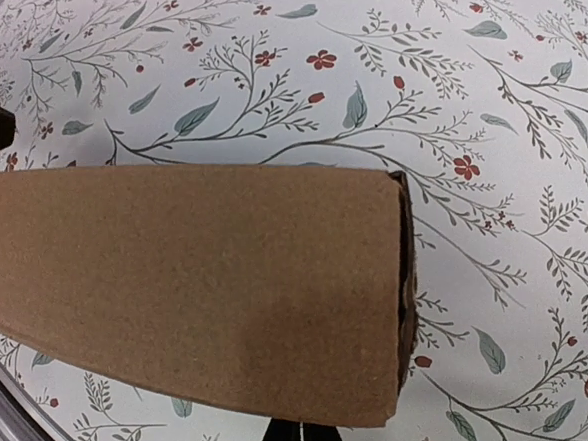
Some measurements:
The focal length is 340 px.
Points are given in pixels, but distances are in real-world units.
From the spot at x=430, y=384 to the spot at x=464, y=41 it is 20.5 centimeters.
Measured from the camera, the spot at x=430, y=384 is 13.7 centimeters away.
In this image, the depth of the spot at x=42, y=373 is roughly 16.2 centimeters.
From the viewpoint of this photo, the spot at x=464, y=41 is 18.4 centimeters away.
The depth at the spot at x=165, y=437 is 14.5 centimeters.
